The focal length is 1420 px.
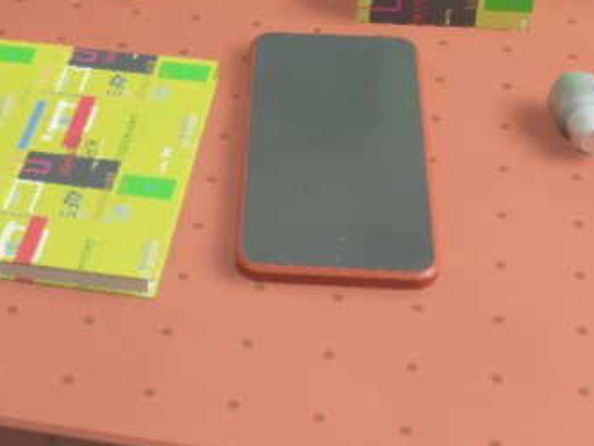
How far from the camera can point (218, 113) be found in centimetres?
56.5

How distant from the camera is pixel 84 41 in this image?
59.9 centimetres

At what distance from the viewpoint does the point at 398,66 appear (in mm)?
579

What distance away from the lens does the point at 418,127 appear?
1.802 feet

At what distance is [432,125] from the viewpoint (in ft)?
1.85

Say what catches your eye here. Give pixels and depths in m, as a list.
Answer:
- phone (336,165): 0.530 m
